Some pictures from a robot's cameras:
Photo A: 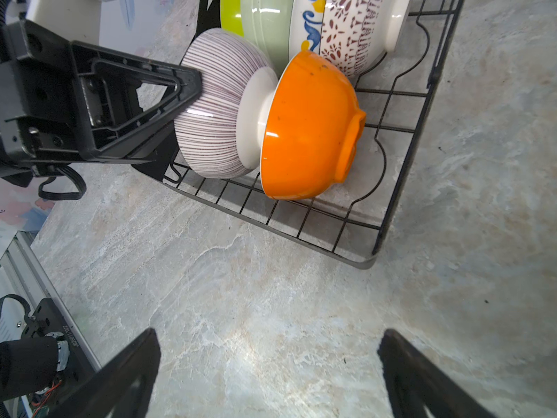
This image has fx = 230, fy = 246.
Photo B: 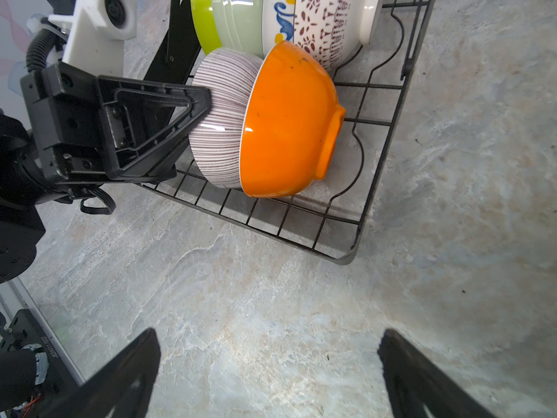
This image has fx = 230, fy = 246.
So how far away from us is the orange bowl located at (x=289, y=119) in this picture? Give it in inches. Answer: 6.6 in
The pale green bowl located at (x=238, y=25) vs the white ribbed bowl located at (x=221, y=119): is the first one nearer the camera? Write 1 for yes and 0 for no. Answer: 0
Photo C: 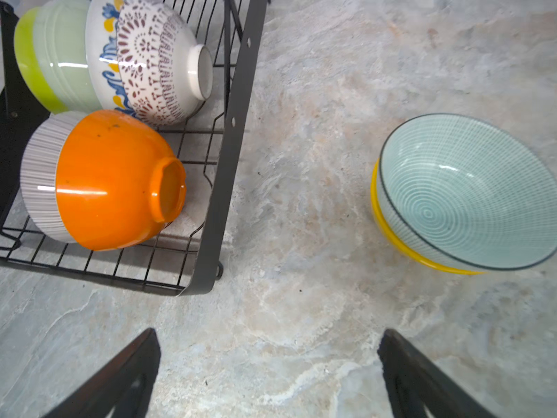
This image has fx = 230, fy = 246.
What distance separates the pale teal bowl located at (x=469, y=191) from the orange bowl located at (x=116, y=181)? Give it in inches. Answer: 11.2 in
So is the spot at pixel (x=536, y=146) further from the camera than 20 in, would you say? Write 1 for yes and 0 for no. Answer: 0
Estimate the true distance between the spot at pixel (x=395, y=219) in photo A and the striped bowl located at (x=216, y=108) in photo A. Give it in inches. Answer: 7.2 in
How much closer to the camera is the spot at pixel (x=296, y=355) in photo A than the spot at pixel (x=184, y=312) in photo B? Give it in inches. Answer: 1.7 in
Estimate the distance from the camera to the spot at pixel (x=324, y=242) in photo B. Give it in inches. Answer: 9.2 in
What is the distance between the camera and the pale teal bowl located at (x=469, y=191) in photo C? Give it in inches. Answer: 7.8 in
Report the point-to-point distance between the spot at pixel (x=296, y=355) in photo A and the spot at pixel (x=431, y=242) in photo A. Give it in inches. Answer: 6.1 in
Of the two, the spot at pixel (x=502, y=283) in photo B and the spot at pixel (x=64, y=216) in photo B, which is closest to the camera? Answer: the spot at pixel (x=502, y=283) in photo B
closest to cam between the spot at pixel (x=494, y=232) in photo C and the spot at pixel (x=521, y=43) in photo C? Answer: the spot at pixel (x=494, y=232) in photo C
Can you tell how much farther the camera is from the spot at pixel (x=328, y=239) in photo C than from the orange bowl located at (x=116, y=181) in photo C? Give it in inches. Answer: 2.5 in
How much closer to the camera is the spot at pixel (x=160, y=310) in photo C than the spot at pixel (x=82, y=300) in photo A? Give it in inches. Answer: 4.3 in
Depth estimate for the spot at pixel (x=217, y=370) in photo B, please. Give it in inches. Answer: 9.3 in
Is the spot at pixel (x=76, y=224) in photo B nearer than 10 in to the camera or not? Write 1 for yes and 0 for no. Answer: 0
